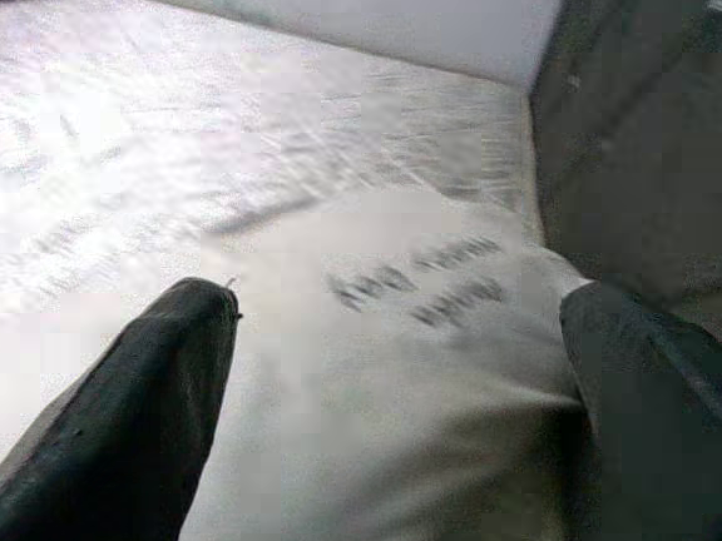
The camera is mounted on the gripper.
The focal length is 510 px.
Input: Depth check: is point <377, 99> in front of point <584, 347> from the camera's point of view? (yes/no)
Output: No.
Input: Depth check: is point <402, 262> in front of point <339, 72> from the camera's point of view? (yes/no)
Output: Yes.
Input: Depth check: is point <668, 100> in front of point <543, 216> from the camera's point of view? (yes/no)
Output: Yes.
